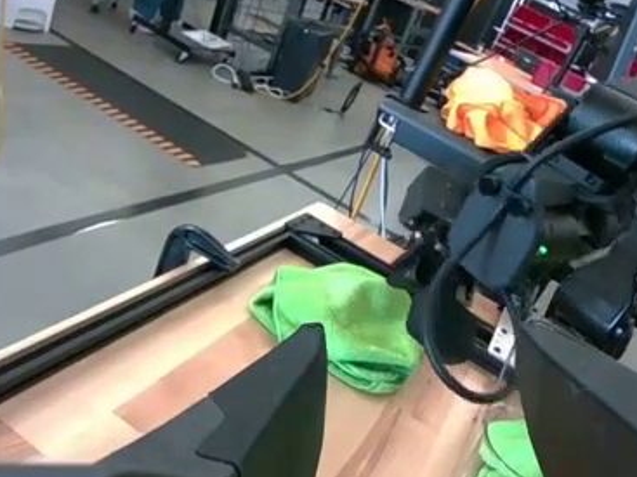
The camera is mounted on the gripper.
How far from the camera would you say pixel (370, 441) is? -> ~0.48 m.
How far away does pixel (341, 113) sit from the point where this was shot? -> ~4.85 m.
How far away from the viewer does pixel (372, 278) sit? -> ~0.62 m.
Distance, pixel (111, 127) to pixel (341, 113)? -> ~2.30 m.
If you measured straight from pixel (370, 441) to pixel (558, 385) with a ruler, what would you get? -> ~0.43 m.
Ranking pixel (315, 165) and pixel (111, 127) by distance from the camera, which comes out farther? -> Pixel (315, 165).
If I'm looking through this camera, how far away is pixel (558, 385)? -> ~0.08 m.
